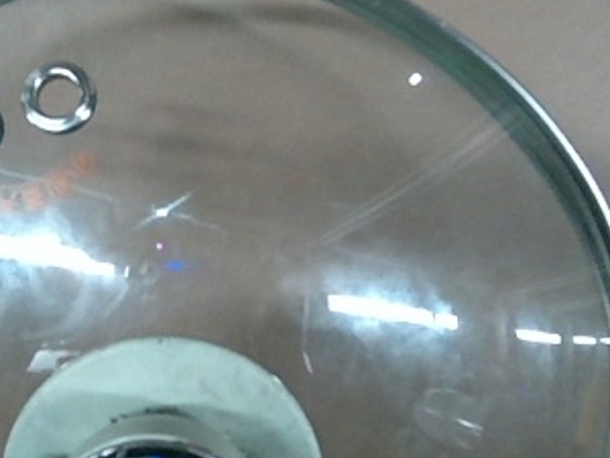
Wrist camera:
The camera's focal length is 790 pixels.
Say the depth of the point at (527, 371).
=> 23.2 cm
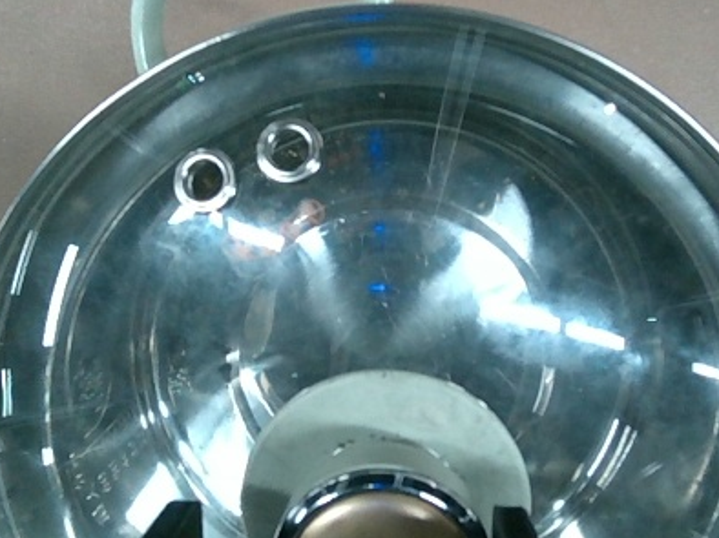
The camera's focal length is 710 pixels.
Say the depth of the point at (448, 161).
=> 19.8 cm
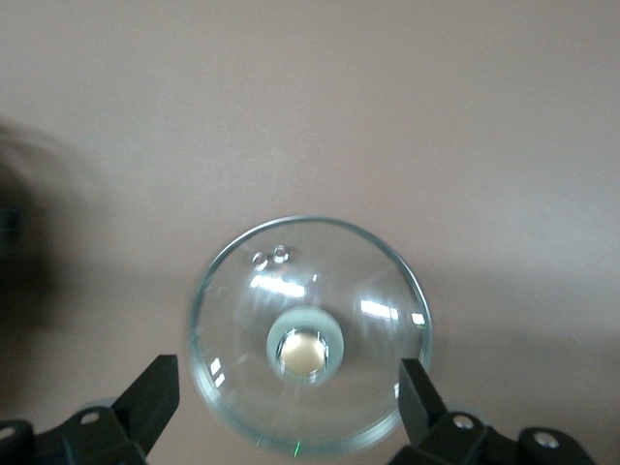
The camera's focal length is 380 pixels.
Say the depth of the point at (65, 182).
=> 38.3 cm
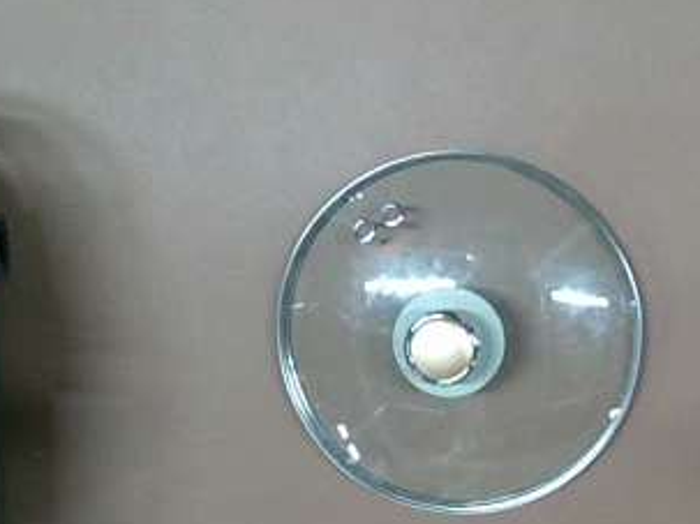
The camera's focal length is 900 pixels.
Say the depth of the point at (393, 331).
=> 56.0 cm
